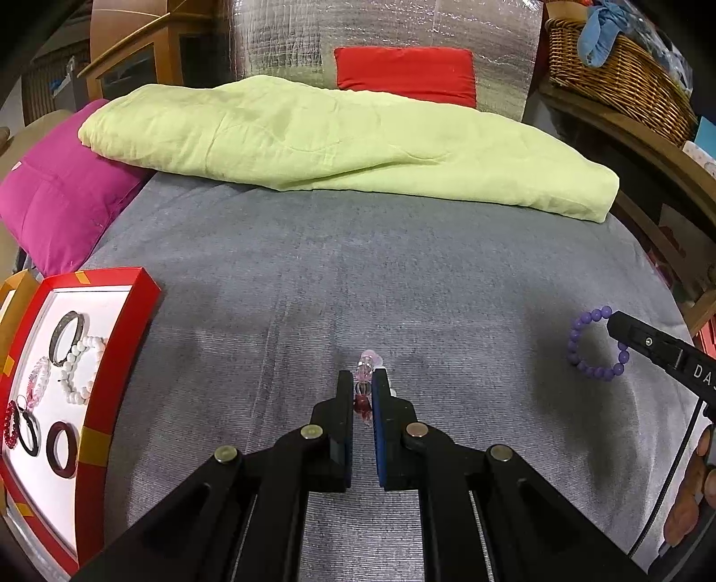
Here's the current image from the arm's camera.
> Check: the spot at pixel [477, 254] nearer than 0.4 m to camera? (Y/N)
Y
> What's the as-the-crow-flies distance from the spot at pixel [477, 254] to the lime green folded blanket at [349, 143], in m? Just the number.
0.196
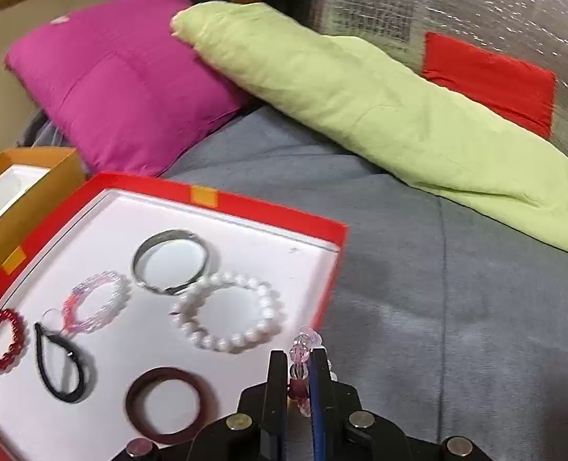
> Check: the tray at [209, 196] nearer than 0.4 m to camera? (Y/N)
Y
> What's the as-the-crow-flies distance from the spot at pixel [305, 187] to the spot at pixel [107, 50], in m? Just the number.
0.333
